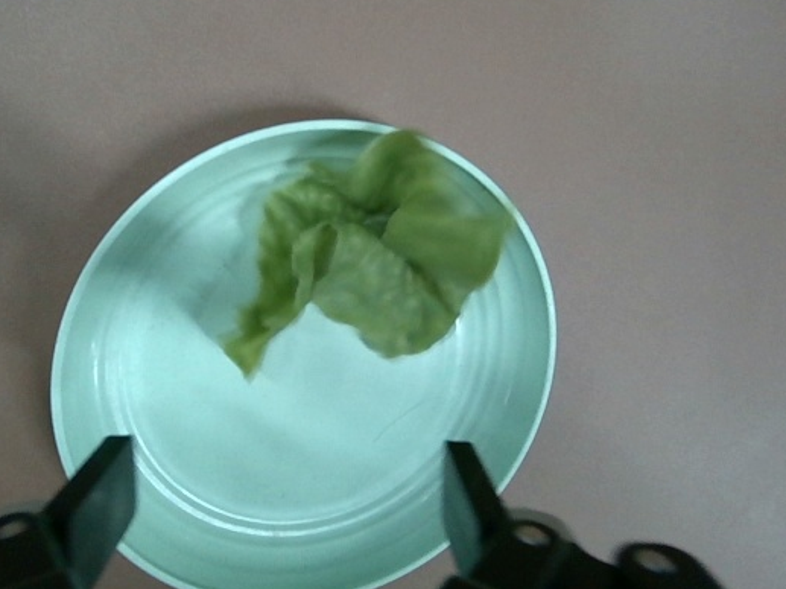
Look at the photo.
how much do i slide the jaws over and up or down so they're lined up on the lettuce right by 2.6 centimetres, up by 5.4 centimetres
In order to align with the round ridged mint plate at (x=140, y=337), should the arm translate left or right? left
In the direction the gripper is pointing, how far off is the lettuce? about 6.1 centimetres
From the tips of the fingers, how far forward along the approach axis is the round ridged mint plate? about 5.7 centimetres
